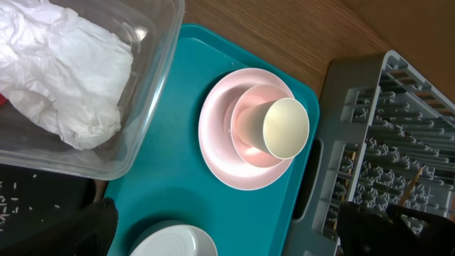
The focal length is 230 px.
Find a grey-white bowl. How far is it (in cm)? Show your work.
Location: (178, 244)
Opposite edges: (137, 237), (210, 237)
Span in the image = 210 - 137 = 73 px
Real span: about 9.6 cm
Depth = focal length * real span / span in the image = 230 * 9.6 / 73 = 30.2 cm
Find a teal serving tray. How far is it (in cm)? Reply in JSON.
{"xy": [163, 192], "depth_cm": 31.6}
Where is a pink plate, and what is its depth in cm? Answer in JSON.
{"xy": [212, 142], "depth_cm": 33.4}
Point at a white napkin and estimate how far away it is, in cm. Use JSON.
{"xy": [67, 71], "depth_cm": 22.8}
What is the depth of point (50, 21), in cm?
21.4
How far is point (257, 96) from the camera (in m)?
0.33
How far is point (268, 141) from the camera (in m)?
0.28
